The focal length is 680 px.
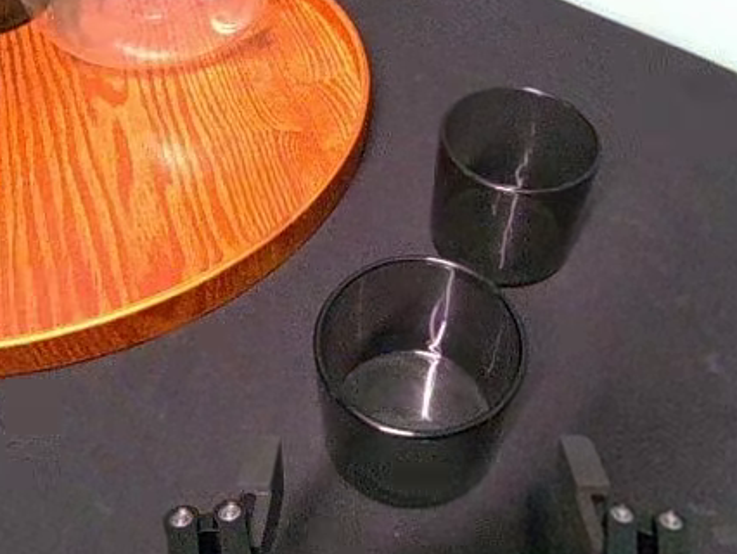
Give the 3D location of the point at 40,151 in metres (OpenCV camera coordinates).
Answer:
(-0.163, -0.063, 0.343)

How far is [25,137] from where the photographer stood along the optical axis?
13.77 inches

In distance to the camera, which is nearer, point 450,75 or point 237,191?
point 237,191

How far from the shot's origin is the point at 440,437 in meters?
0.194

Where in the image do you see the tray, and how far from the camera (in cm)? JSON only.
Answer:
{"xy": [187, 260], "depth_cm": 29.9}

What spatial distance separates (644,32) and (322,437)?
339 millimetres

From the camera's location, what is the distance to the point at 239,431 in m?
0.252

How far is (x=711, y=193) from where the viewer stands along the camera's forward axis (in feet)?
1.069

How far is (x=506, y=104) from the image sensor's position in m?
0.295

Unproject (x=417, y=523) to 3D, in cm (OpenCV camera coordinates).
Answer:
(1.7, 8.3, 23.1)

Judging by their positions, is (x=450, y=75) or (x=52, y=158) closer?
(x=52, y=158)

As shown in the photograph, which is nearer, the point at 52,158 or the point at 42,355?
the point at 42,355

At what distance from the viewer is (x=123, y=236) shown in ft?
1.010

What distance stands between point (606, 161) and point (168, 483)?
251mm

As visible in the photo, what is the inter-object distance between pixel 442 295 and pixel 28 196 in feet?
0.679

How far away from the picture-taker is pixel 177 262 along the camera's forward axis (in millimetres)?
298

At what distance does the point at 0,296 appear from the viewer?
11.28 inches

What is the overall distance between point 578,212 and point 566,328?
48 millimetres
